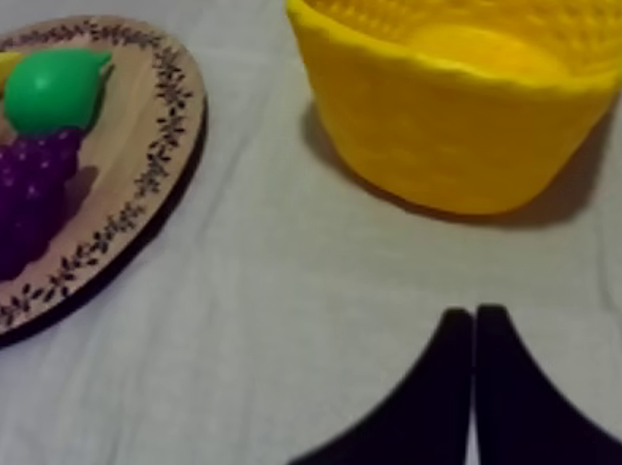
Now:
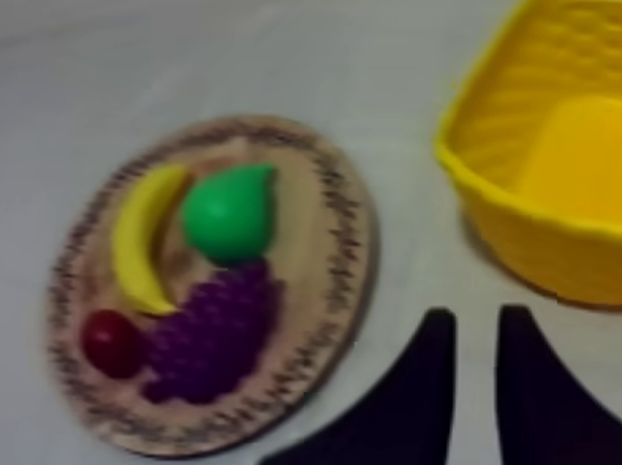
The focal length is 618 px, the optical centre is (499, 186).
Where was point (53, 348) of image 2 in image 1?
out of view
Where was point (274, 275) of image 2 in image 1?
[88, 161]
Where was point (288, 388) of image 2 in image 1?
[73, 274]
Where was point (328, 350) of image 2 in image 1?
[126, 235]
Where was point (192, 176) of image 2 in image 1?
[26, 61]
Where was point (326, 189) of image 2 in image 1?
[162, 81]
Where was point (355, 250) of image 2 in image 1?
[178, 136]
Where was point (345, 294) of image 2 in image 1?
[158, 178]
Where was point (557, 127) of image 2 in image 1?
[419, 48]
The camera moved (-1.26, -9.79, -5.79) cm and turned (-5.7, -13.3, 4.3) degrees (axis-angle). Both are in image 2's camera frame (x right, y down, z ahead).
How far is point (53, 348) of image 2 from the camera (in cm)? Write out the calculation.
Same point in image 1: out of view, so can't triangulate
Depth by eye ≈ 38.8 cm
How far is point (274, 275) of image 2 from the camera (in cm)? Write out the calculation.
Same point in image 1: (88, 161)
Lens distortion: too large to triangulate
Depth by eye ≈ 42.4 cm
